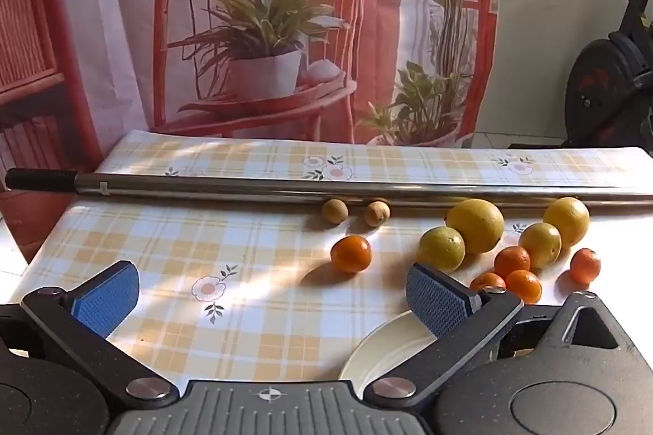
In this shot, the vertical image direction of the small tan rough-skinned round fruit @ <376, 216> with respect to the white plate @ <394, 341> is up.
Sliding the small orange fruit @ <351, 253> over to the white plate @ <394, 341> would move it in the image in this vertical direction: down.
